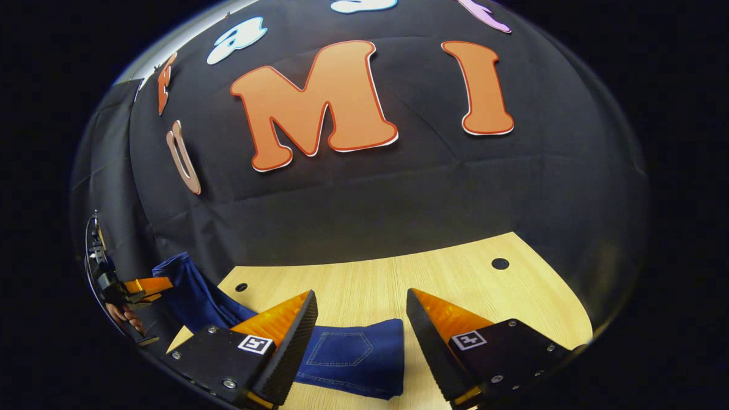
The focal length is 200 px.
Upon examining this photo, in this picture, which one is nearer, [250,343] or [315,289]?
[250,343]

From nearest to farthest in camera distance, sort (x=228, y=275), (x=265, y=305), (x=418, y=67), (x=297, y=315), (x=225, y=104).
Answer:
(x=297, y=315), (x=418, y=67), (x=225, y=104), (x=265, y=305), (x=228, y=275)

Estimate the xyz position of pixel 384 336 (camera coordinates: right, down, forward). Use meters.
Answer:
(0.041, 0.286, 0.294)

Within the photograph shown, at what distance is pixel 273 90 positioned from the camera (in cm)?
33.0

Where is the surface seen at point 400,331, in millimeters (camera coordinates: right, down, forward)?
(74, 280, 304)

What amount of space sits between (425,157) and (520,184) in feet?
1.022

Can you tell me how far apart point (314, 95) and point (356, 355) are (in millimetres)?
587

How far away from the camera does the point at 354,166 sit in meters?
0.427

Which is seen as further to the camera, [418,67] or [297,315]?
[418,67]

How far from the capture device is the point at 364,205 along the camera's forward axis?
0.483 meters

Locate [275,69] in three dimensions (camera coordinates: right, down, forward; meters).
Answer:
(-0.192, -0.347, 0.301)

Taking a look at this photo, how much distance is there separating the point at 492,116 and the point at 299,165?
1.558 ft

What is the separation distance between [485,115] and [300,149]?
433mm

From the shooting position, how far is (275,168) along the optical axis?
0.434 meters

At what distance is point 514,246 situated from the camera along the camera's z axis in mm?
467

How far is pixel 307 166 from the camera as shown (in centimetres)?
43.0

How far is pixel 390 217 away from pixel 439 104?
0.332m

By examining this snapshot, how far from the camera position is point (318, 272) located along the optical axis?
577 mm

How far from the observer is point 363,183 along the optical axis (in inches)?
17.74

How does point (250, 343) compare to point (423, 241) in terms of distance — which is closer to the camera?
point (250, 343)

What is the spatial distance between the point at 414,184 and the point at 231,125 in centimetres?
48.7

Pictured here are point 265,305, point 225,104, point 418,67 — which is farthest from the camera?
point 265,305

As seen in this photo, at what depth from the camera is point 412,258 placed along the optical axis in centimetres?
56.0
